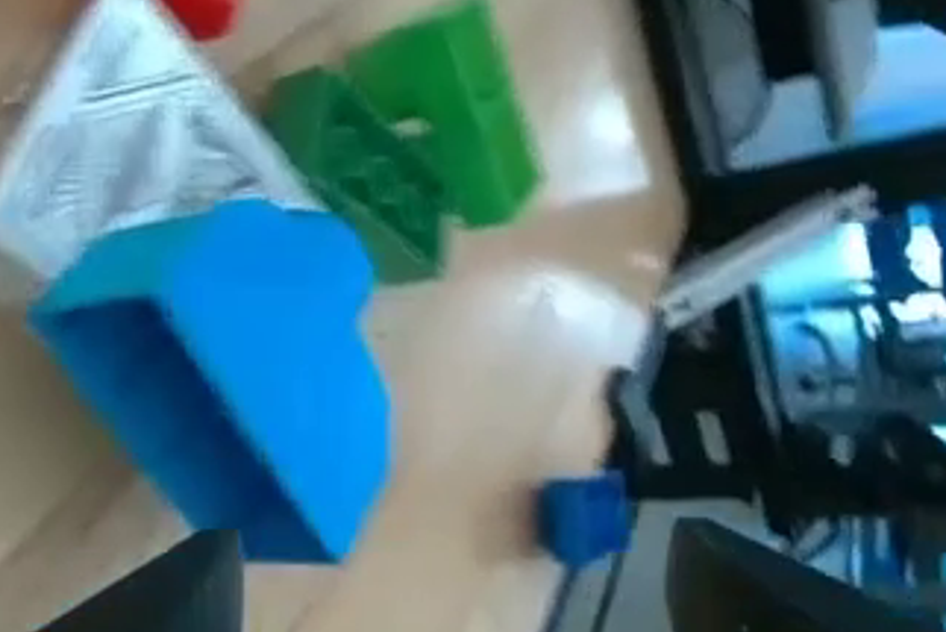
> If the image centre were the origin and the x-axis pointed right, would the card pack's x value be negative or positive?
negative
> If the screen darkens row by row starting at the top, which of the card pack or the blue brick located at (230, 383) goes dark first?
the card pack
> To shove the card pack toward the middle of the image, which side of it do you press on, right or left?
left
